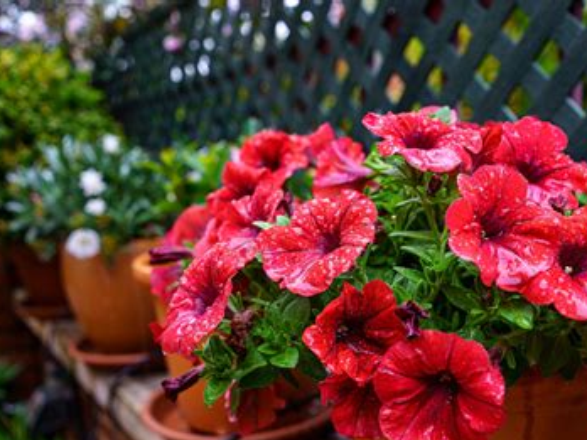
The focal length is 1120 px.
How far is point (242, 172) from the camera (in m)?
1.052
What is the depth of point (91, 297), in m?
1.625
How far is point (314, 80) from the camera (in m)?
1.559
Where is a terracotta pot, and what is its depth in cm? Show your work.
Location: (110, 300)
Edge pixels: (90, 258), (134, 351)
Size in pixels = √((134 - 90)² + (351 - 258)²) = 103 px
Real size ≈ 14.9 cm
Depth = focal length × real size / size in pixels = 1120 × 14.9 / 103 = 162.0 cm
